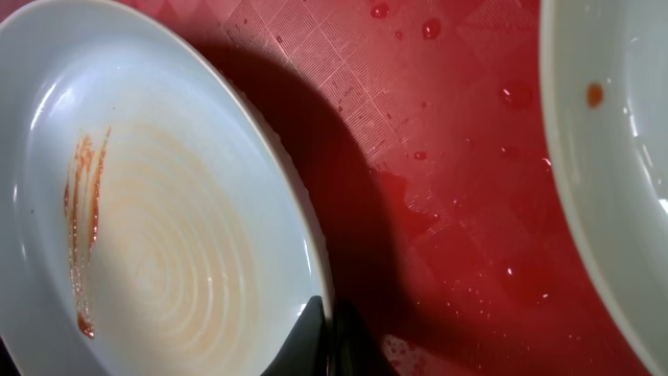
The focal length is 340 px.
The plate at (165, 267): nearer than 3.9 inches to the end effector's fingertips? Return a boolean.
true
Test item: indicate whether the red tray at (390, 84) is located left or right of the gripper.
right
How far should I advance the hand so its fingertips are level with the red tray?
0.7 inches
Check the wrist cam and decide if the hand goes up or down to aim at the red tray.
up
